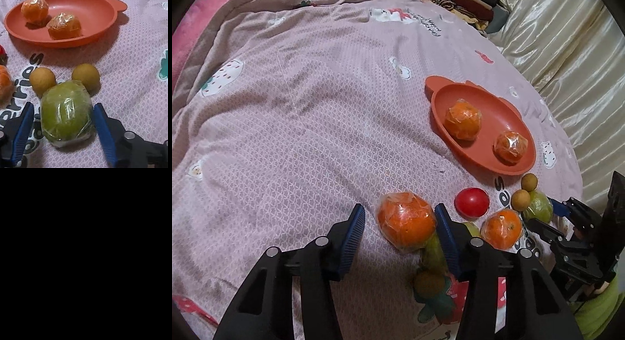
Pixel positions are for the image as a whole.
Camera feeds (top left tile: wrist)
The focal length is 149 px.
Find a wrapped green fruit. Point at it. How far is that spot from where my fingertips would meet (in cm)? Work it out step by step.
Where the fingertips would meet: at (64, 110), depth ≈ 12.9 cm
Wrapped green fruit: at (66, 111), depth ≈ 10.1 cm
Ahead = object depth - fingertip depth = 10.1 - 12.9 = -2.8 cm
Right of the fingertips ≈ 0.1 cm
Down from the fingertips ≈ -0.7 cm
Distance = √(ahead² + right² + down²) = √((-2.8)² + 0.1² + (-0.7)²) = 2.9 cm
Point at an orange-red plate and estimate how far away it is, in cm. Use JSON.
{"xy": [89, 14], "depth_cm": 19.6}
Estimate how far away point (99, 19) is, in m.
0.184
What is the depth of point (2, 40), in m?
0.194
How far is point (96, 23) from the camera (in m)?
0.184
